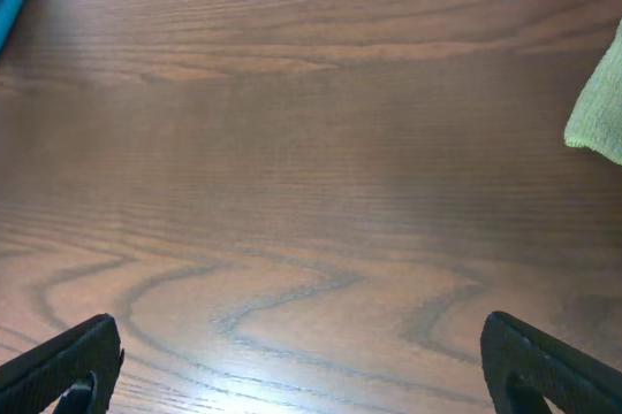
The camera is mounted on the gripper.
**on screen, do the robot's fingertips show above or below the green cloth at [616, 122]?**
The robot's fingertips appear below the green cloth at [616, 122] in the shot.

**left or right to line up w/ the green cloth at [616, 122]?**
Right.

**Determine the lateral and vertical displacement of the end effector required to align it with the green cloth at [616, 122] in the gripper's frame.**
It's 20.6 cm to the right and 2.1 cm up.

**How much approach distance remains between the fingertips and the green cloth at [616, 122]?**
Still 16.8 cm.

